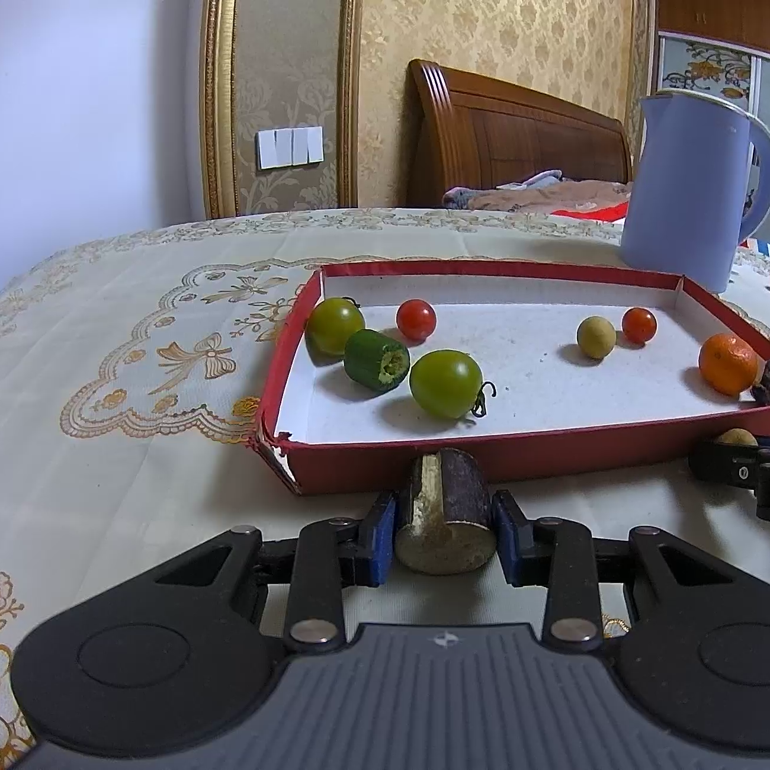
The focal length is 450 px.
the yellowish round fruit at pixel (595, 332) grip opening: 1 inch
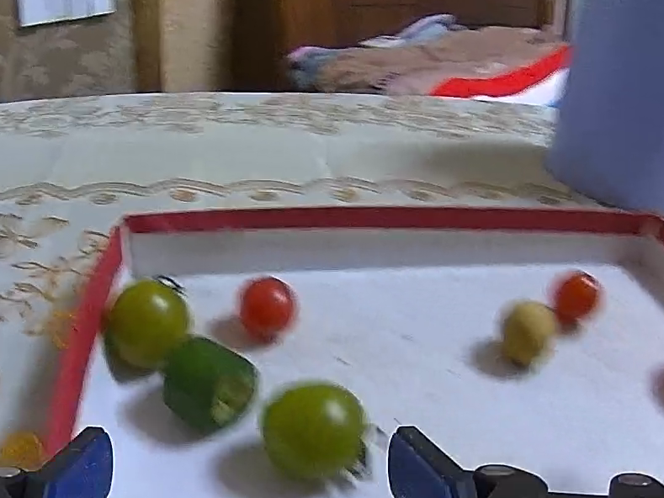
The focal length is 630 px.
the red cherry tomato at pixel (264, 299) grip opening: 1 inch
